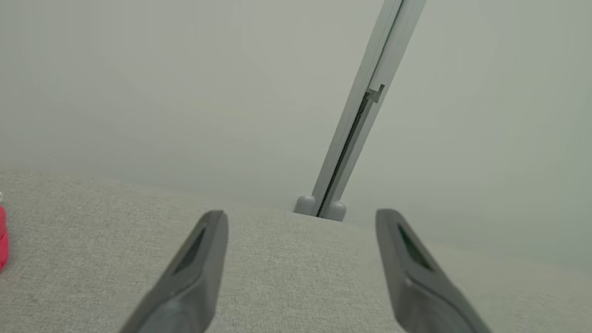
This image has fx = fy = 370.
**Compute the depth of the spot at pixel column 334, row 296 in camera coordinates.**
326mm

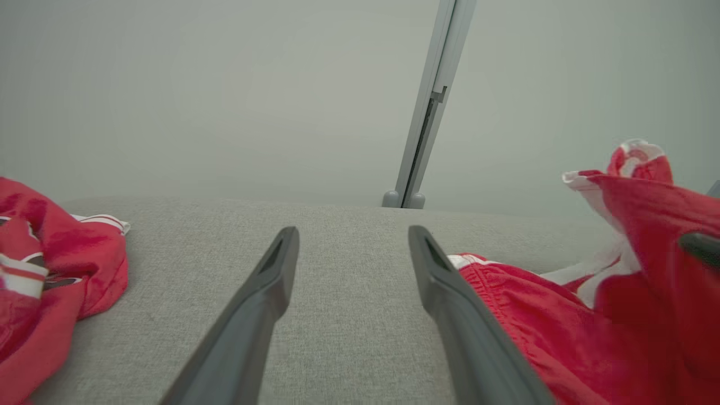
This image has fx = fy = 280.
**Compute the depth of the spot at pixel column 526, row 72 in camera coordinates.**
609mm

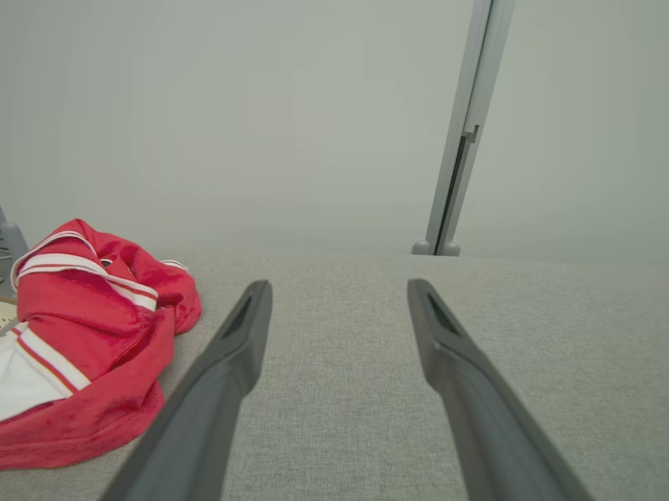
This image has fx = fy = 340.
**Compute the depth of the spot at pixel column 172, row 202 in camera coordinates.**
772mm

